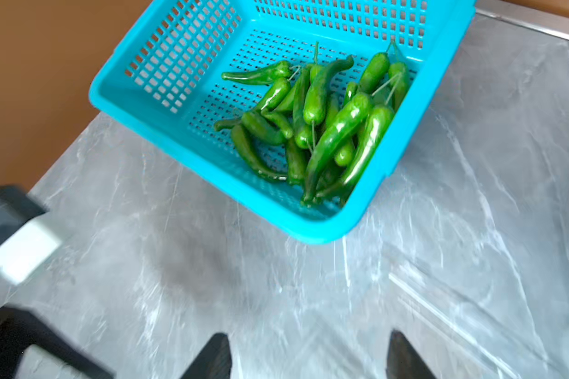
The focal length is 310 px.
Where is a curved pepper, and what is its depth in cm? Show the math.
Position in the image: (342, 127)
Endpoints: (304, 186), (365, 94)
Size in pixels = √((365 − 304)² + (186 − 94)²) = 110 px
True size ≈ 9.3 cm
Depth = focal length × true size ÷ size in pixels = 310 × 9.3 ÷ 110 = 26.2 cm
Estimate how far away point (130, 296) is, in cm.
35.6
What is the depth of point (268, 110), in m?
0.36
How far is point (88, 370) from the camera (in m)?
0.22
